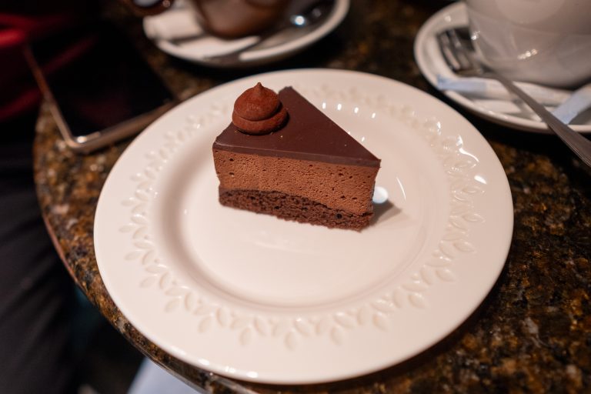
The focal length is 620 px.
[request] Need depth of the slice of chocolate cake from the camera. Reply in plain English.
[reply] It's 31.7 cm away.
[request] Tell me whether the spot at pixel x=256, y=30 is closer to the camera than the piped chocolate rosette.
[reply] no
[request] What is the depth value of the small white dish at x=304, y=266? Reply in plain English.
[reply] I'd estimate 30.6 cm.
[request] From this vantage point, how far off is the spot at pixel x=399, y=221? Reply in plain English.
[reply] 31.9 cm.
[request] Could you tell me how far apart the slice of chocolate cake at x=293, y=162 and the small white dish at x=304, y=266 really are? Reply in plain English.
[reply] My estimate is 5.3 cm.
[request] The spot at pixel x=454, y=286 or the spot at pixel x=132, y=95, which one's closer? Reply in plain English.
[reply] The spot at pixel x=454, y=286, by the look of it.
